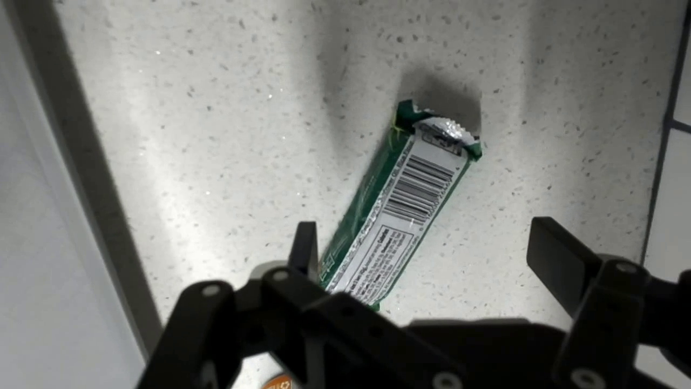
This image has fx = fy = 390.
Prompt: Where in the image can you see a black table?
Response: black table not found

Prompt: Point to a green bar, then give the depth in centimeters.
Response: (400,216), 19.4 centimetres

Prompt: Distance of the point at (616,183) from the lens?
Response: 23.8 centimetres

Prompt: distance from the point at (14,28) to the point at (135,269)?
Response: 12.3 centimetres

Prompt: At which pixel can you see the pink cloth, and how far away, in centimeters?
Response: not in this picture

